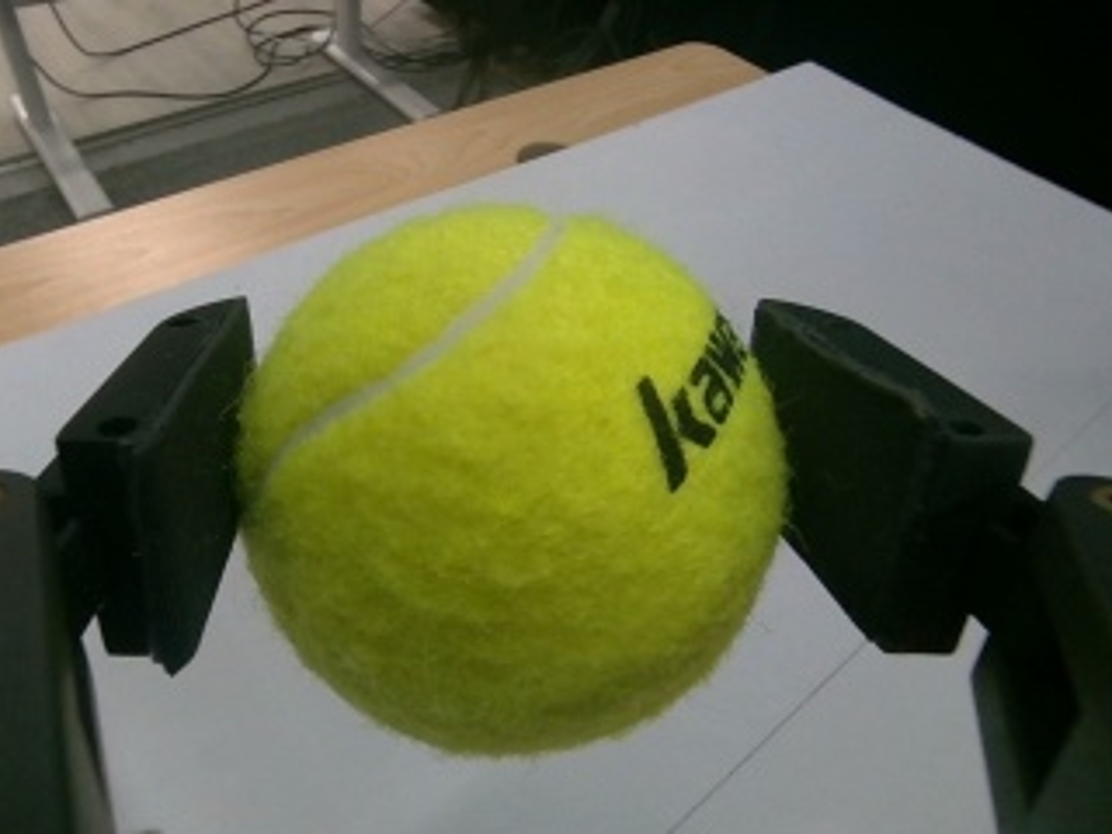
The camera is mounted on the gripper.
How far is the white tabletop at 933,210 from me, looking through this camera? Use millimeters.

460

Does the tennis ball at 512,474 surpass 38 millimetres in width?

yep

